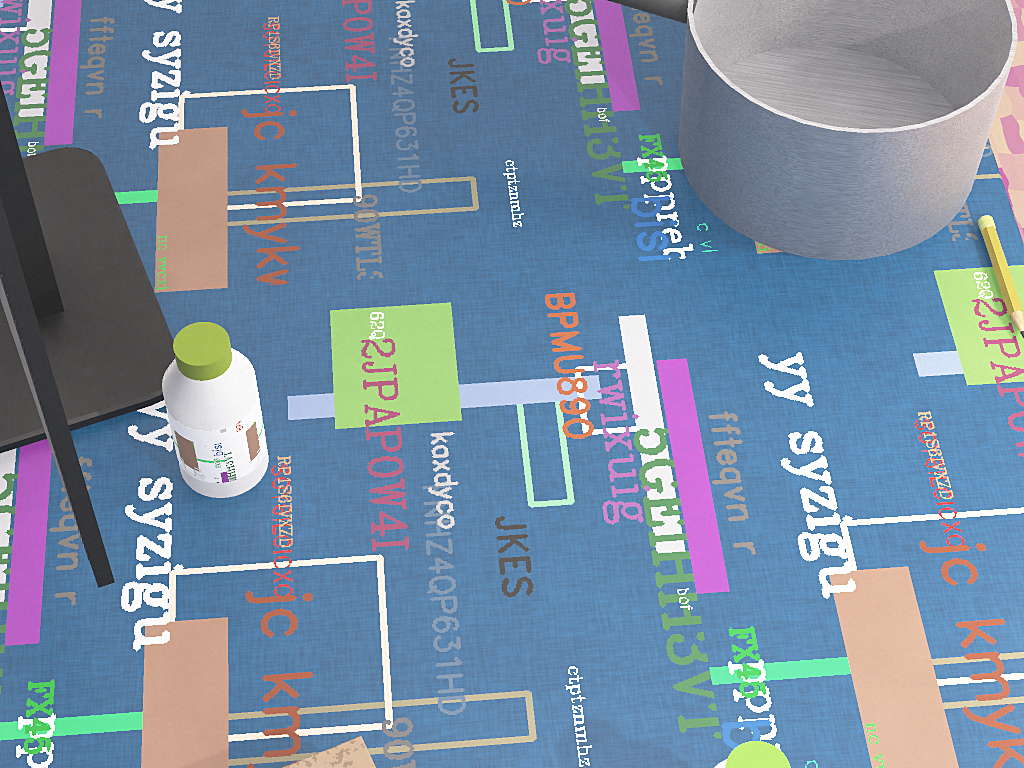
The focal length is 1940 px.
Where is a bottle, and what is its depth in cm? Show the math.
Position in the image: (214, 413)
Endpoints: (168, 417), (259, 402)
Size in pixels = √((259 − 168)² + (417 − 402)²) = 92 px
Actual size ≈ 5.0 cm
Depth = focal length × actual size ÷ size in pixels = 1940 × 5.0 ÷ 92 = 105.4 cm
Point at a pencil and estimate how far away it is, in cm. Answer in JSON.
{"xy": [1002, 272], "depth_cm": 119.4}
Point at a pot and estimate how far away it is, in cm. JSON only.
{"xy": [838, 84], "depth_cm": 130.1}
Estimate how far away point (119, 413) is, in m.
1.130
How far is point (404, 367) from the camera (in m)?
1.157
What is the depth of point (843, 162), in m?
1.140
